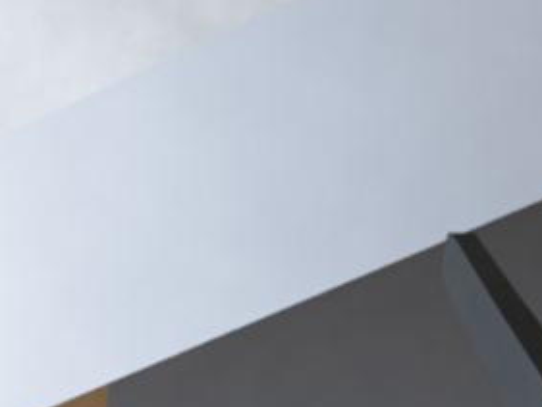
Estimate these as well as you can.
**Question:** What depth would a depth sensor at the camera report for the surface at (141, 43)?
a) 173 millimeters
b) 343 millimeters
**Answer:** b

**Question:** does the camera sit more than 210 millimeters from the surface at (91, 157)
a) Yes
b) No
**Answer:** a

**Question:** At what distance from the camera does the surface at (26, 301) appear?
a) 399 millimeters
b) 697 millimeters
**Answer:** a

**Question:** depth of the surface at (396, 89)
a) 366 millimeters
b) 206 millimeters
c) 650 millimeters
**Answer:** a

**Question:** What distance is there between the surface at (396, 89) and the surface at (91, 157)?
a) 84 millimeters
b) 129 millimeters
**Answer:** b

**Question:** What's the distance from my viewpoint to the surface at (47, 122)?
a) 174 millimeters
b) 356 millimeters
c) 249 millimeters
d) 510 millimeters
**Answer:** b

